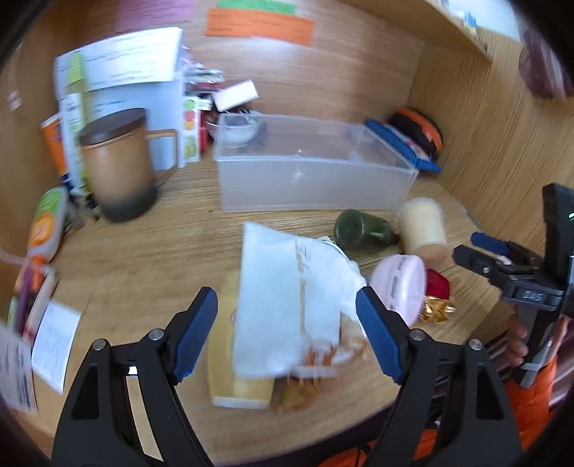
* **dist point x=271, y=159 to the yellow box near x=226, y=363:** 18.0 centimetres
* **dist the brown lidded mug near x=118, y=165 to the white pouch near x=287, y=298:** 20.0 centimetres
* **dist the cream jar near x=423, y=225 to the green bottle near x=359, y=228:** 7.7 centimetres
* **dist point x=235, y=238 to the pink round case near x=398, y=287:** 16.2 centimetres
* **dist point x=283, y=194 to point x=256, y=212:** 3.9 centimetres
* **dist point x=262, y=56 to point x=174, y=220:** 34.7 centimetres
